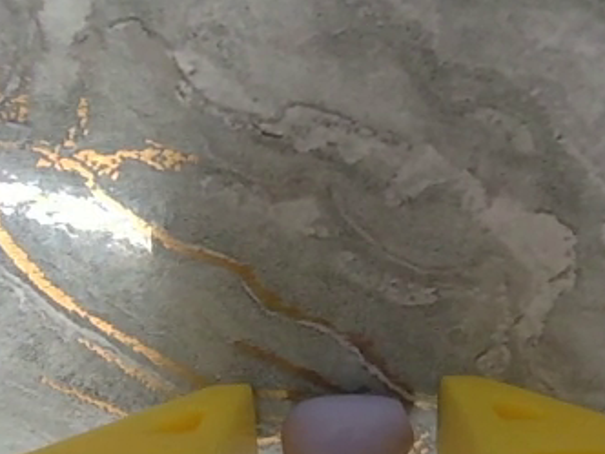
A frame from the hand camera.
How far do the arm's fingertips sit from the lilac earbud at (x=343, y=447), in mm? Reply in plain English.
Looks like 8 mm.
